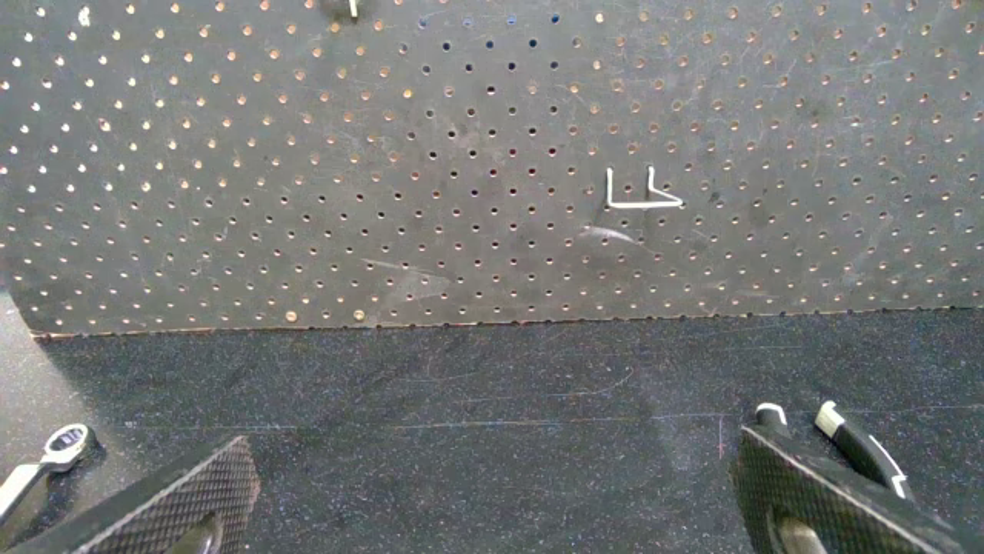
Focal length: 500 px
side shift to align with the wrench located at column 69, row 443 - 0.25 m left
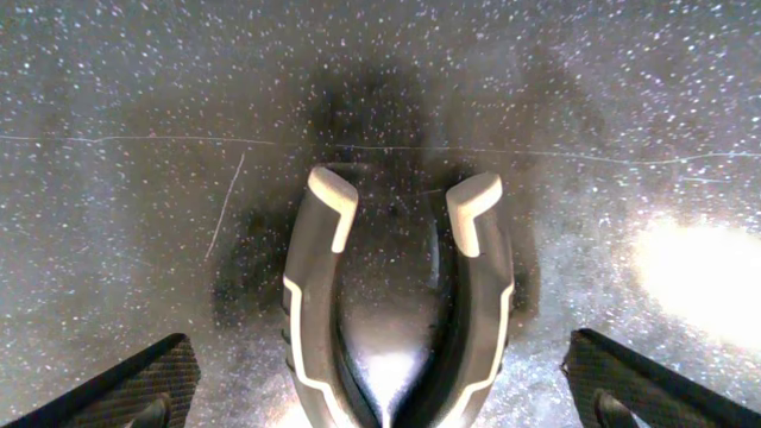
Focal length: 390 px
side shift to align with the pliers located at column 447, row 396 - 0.02 m right
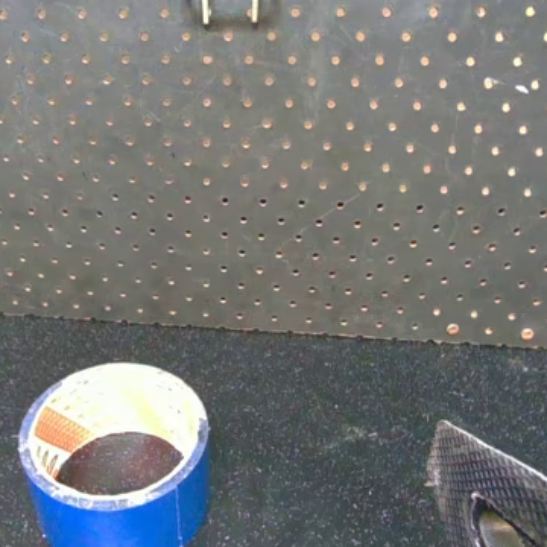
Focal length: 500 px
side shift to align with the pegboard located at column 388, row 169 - 0.11 m right
